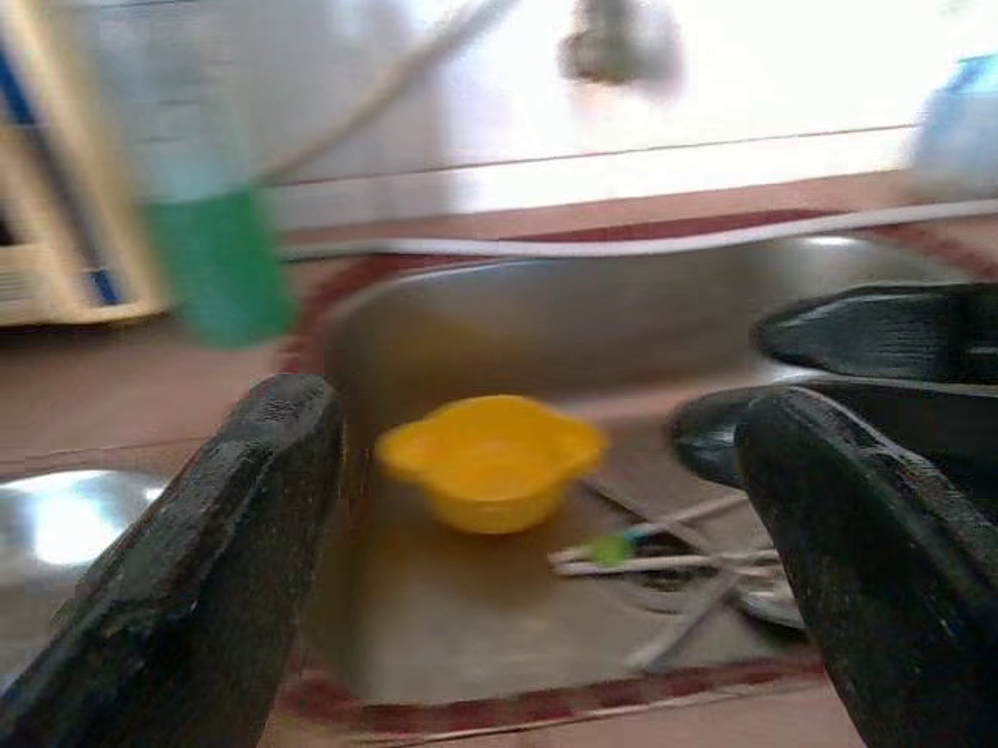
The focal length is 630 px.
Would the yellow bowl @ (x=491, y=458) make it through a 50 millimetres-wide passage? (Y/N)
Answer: N
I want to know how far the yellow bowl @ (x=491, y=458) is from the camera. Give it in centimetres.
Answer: 43.6
